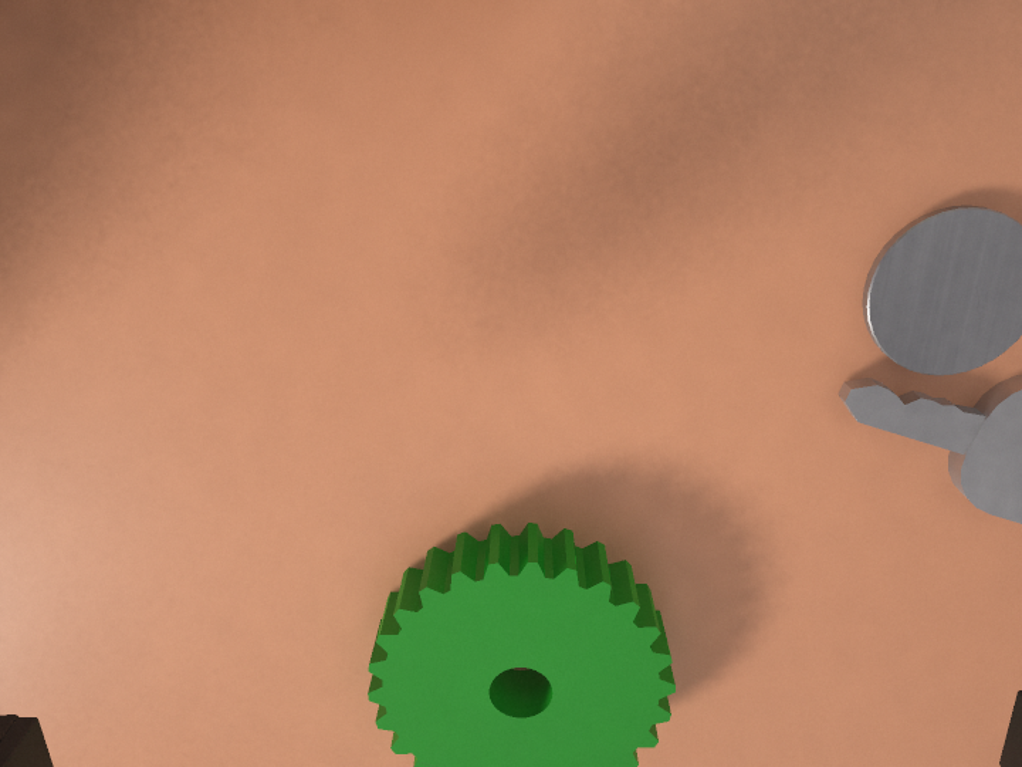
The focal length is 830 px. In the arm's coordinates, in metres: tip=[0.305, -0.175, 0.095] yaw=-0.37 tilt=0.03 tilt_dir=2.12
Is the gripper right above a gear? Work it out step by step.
Gear: at (521, 625)
Going straight down, the gripper lands at: (527, 584)
Error right in the picture ≈ -0.002 m
Error up in the picture ≈ -0.007 m
Picture right, in the arm's axes = (cos(yaw), sin(yaw)) = (cos(-0.37), sin(-0.37)) = (0.932, -0.362)
Picture up, in the arm's axes = (-sin(yaw), cos(yaw)) = (0.362, 0.932)
Move = error right * picture right + error up * picture up = -0.002 * (0.932, -0.362) + (-0.007) * (0.362, 0.932) = (-0.004, -0.006) m
New position = tip + move = (0.305, -0.175) + (-0.004, -0.006) = (0.301, -0.181) m
Distance to move = sqrt((-0.004)^2 + (-0.006)^2) = 0.007 m
Lined up (within 0.02 m)? 0.007 < 0.02, so yes
